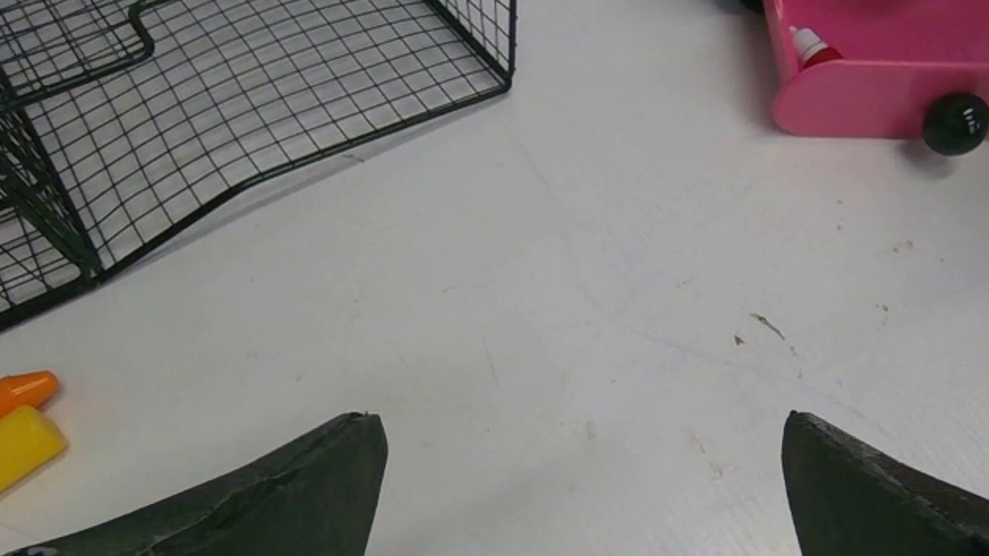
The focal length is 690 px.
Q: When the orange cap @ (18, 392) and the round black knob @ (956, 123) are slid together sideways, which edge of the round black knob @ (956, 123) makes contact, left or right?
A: Left
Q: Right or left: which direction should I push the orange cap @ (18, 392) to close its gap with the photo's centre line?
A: Right
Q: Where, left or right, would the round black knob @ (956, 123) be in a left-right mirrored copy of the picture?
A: Left
